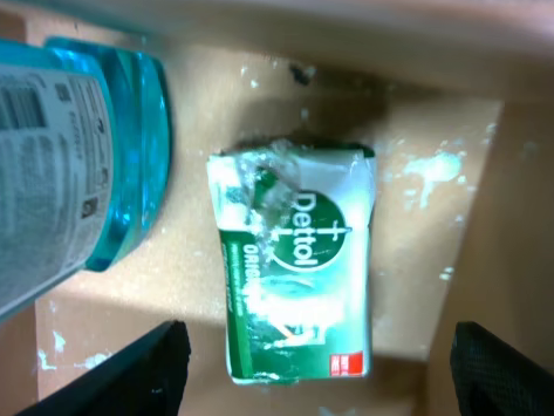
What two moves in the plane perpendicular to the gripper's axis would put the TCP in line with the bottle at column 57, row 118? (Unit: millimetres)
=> left: 59 and up: 53
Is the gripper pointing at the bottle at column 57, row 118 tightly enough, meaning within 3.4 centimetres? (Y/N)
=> N
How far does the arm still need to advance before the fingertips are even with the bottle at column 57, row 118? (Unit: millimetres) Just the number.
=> 15
